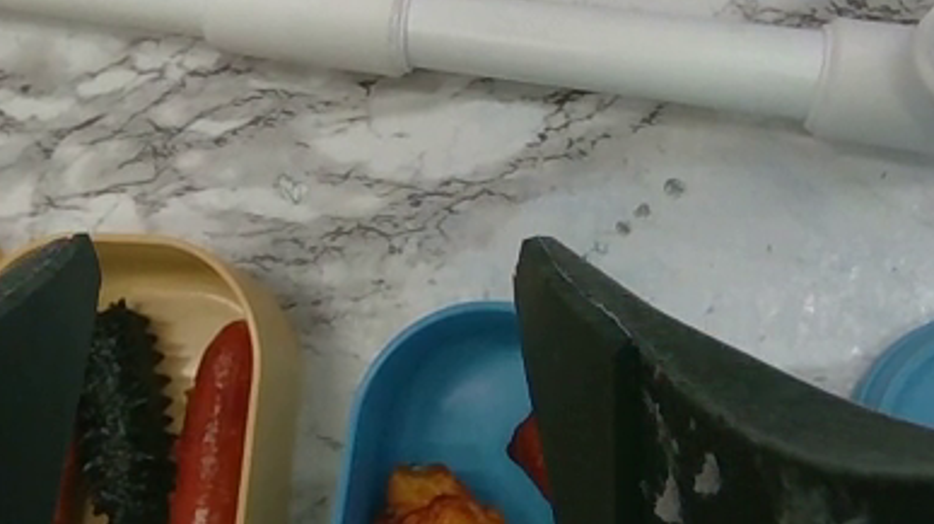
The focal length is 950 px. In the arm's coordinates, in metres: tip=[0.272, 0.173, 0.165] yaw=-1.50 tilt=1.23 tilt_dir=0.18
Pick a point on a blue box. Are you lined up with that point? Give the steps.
Blue box: pixel (440, 423)
Going straight down, the gripper lands at: (463, 359)
Offset right in the image ≈ -0.009 m
Offset up in the image ≈ -0.017 m
Image right, in the arm's axes = (cos(yaw), sin(yaw)) = (cos(-1.50), sin(-1.50)) = (0.071, -0.997)
Image up, in the arm's axes = (-sin(yaw), cos(yaw)) = (0.997, 0.071)
Move = offset right · image right + offset up · image up = -0.009 · (0.071, -0.997) + (-0.017) · (0.997, 0.071) = (-0.018, 0.008) m
Target = tip + move = (0.272, 0.173) + (-0.018, 0.008) = (0.254, 0.181) m
Length of the move = √((-0.018)² + 0.008²) = 0.01970 m
Lined up (within 0.02 m)? 0.01970 < 0.02, so yes
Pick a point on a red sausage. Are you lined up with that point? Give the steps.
Red sausage: pixel (206, 484)
Going straight down, the gripper lands at: (463, 359)
Offset right in the image ≈ -0.072 m
Offset up in the image ≈ -0.033 m
Image right, in the arm's axes = (cos(yaw), sin(yaw)) = (cos(-1.50), sin(-1.50)) = (0.071, -0.997)
Image up, in the arm's axes = (-sin(yaw), cos(yaw)) = (0.997, 0.071)
Move = offset right · image right + offset up · image up = -0.072 · (0.071, -0.997) + (-0.033) · (0.997, 0.071) = (-0.038, 0.069) m
Target = tip + move = (0.272, 0.173) + (-0.038, 0.069) = (0.234, 0.242) m
Length of the move = √((-0.038)² + 0.069²) = 0.079 m
Lined up (within 0.02 m)? 0.079 ≥ 0.02, so no
